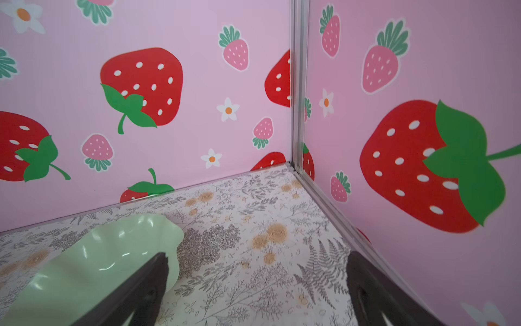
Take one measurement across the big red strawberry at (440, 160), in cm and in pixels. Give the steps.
Actual size ≈ 15.0 cm
Edge pixels: (410, 214), (467, 114)
Apparent size = √((467 - 410)² + (214 - 114)²) = 115 px
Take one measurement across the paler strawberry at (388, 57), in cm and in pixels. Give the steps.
Actual size ≈ 5.3 cm
Edge pixels: (369, 49), (399, 63)
Apparent size = √((399 - 369)² + (63 - 49)²) = 33 px
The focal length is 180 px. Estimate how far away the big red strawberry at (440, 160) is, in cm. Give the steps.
Distance from the camera = focal length × actual size / apparent size = 180 × 15.0 / 115 = 23.5 cm
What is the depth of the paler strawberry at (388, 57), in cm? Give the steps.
Distance from the camera = focal length × actual size / apparent size = 180 × 5.3 / 33 = 28.9 cm
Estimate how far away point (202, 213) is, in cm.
45.1
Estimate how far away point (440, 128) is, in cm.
22.5
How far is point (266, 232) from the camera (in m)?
0.389
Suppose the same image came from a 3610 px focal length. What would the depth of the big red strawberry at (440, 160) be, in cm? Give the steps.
Distance from the camera = focal length × actual size / apparent size = 3610 × 15.0 / 115 = 470.9 cm
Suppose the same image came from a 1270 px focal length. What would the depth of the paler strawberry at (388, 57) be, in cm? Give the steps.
Distance from the camera = focal length × actual size / apparent size = 1270 × 5.3 / 33 = 204.0 cm
